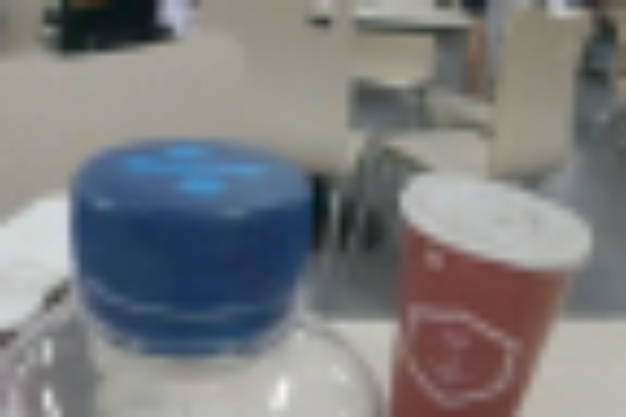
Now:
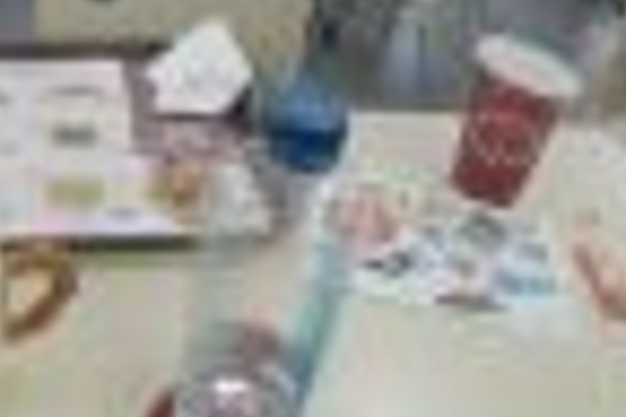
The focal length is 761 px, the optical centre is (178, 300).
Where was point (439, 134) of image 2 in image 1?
[384, 351]
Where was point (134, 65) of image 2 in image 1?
out of view
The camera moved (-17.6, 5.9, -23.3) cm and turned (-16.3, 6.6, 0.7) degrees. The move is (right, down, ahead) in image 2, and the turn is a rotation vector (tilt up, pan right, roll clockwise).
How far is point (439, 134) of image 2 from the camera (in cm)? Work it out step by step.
Same point in image 1: (384, 351)
Lens distortion: too large to triangulate
Estimated depth ≈ 68.4 cm
